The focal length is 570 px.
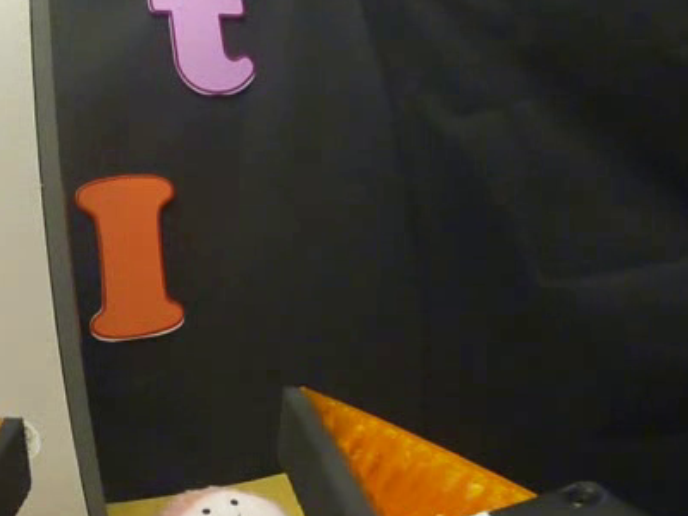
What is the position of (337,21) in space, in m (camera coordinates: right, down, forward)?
(0.017, -0.537, 1.043)

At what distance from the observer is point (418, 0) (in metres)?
1.030

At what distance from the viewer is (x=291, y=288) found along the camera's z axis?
1.021m

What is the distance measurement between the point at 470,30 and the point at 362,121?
0.990 ft

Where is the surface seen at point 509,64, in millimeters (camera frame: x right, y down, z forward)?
(330, -370, 931)

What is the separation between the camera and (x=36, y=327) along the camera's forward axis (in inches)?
15.35

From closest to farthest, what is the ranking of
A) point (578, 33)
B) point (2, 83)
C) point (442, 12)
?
point (2, 83) → point (578, 33) → point (442, 12)

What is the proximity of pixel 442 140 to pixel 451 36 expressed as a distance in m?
0.228

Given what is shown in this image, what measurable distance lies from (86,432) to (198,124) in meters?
0.683

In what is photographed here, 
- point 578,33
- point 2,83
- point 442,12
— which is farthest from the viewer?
point 442,12

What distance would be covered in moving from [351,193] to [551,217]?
0.388 m

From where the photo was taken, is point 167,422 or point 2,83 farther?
point 167,422

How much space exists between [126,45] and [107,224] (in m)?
0.371

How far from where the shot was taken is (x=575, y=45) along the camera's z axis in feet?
2.714

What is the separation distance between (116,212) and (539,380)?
0.850 m

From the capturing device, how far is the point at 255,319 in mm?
996

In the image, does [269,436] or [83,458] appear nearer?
[83,458]

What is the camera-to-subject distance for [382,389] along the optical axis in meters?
1.119

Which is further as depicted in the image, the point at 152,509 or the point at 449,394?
the point at 449,394

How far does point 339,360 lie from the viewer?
3.526 feet

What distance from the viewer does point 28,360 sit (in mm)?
387

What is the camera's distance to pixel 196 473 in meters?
0.986

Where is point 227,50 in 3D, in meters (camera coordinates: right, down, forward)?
(-0.200, -0.438, 0.948)
